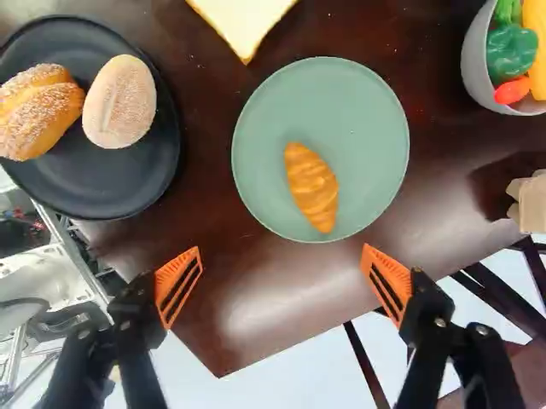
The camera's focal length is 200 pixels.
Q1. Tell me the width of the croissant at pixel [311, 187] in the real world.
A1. Approx. 6.5 cm.

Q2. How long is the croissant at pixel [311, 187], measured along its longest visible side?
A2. Approx. 13.7 cm.

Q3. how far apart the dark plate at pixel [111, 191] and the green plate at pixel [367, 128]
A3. Approx. 38.4 cm.

